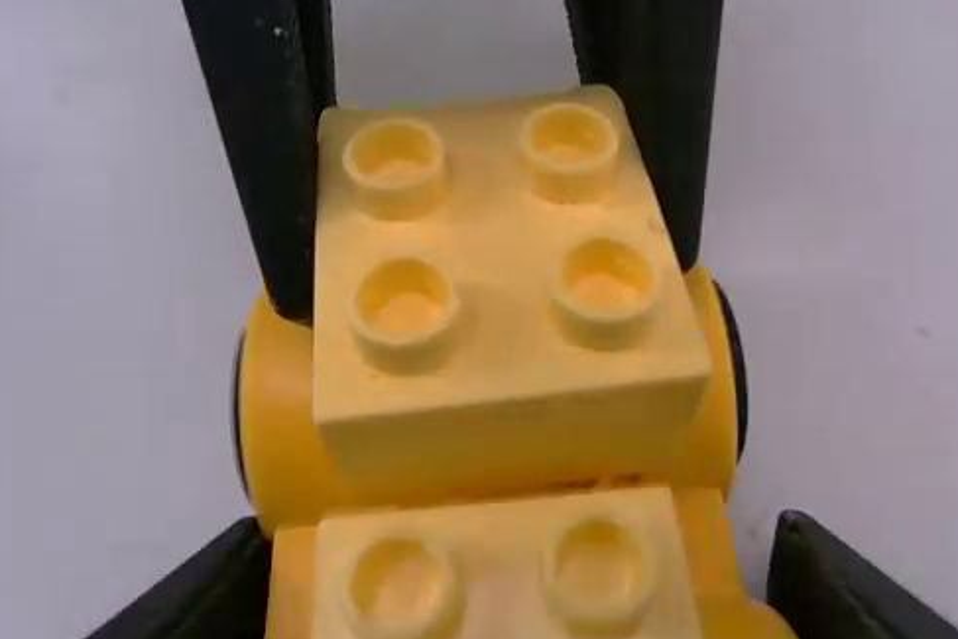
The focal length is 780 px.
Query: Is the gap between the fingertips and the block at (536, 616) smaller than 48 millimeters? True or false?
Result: True.
